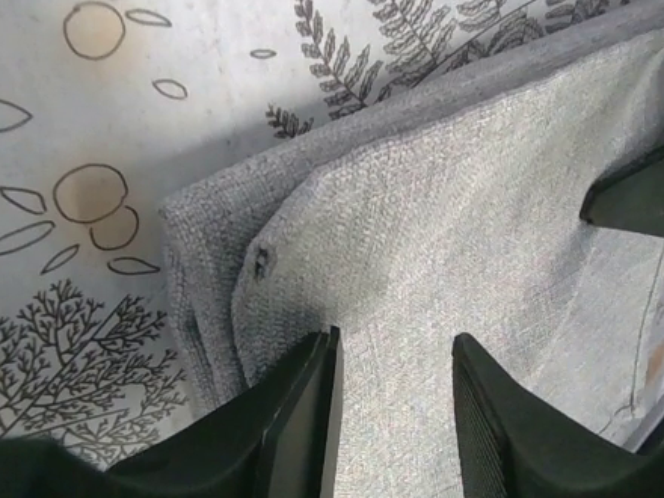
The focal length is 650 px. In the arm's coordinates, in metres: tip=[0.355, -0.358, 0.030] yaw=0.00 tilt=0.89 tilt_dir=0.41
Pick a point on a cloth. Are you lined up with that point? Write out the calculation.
Cloth: at (423, 242)
Spot straight below the gripper: (357, 319)
Error right in the image ≈ 0.020 m
Error up in the image ≈ 0.014 m
Image right, in the arm's axes = (cos(yaw), sin(yaw)) = (cos(0.00), sin(0.00)) = (1.000, 0.000)
Image up, in the arm's axes = (-sin(yaw), cos(yaw)) = (0.000, 1.000)
Move = error right · image right + error up · image up = 0.020 · (1.000, 0.000) + 0.014 · (0.000, 1.000) = (0.020, 0.014) m
Target = tip + move = (0.355, -0.358) + (0.020, 0.014) = (0.375, -0.344) m
Length of the move = √(0.020² + 0.014²) = 0.024 m
Lined up (within 0.02 m)? 0.024 ≥ 0.02, so no
